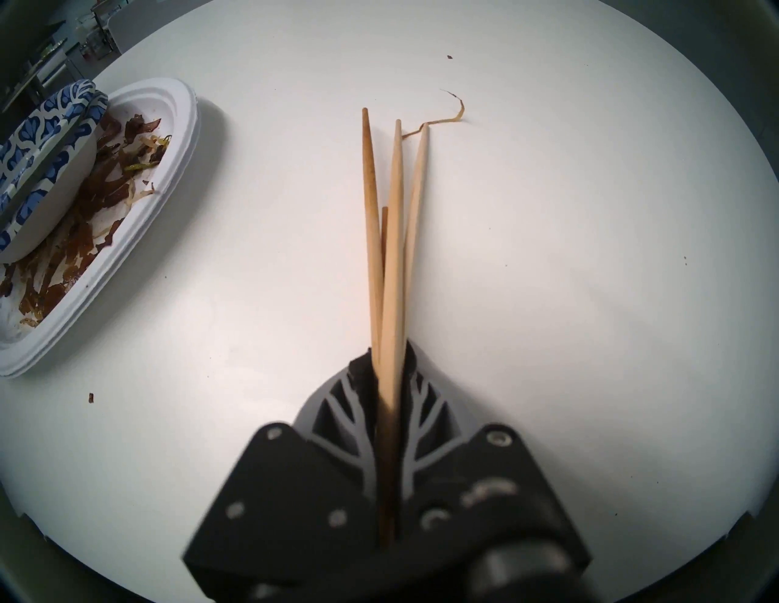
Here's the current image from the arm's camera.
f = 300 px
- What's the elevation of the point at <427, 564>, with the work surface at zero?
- 6.5 cm.
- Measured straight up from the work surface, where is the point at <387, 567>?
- 6.6 cm.
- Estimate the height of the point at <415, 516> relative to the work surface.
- 5.6 cm.
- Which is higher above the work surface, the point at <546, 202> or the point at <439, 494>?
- The point at <439, 494>.
